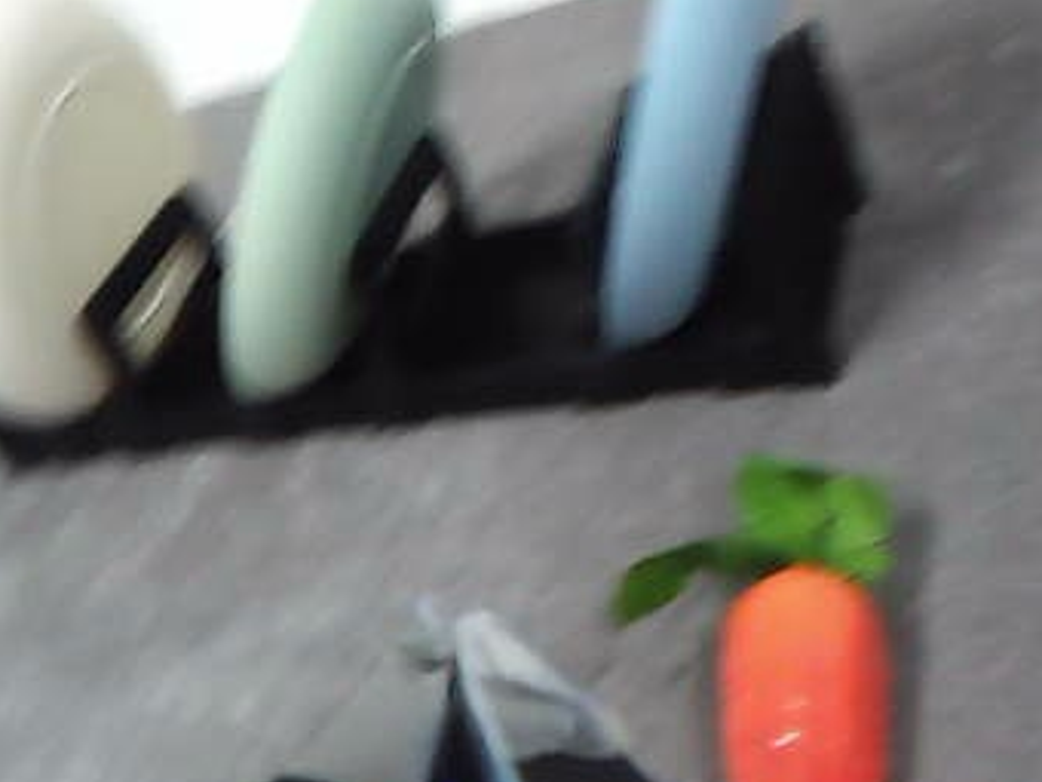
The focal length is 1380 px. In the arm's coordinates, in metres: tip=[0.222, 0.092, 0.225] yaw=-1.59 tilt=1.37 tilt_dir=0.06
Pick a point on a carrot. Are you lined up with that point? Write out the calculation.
Carrot: pixel (807, 722)
Going straight down, the gripper lands: below the picture
Error right in the picture ≈ 0.024 m
Error up in the picture ≈ 0.137 m
Picture right, in the arm's axes = (cos(yaw), sin(yaw)) = (cos(-1.59), sin(-1.59)) = (-0.019, -1.000)
Picture up, in the arm's axes = (-sin(yaw), cos(yaw)) = (1.000, -0.019)
Move = error right * picture right + error up * picture up = 0.024 * (-0.019, -1.000) + 0.137 * (1.000, -0.019) = (0.137, -0.027) m
Goal = tip + move = (0.222, 0.092) + (0.137, -0.027) = (0.359, 0.065) m
Length of the move = sqrt(0.137^2 + (-0.027)^2) = 0.140 m
Lined up (within 0.02 m)? 0.140 >= 0.02, so no
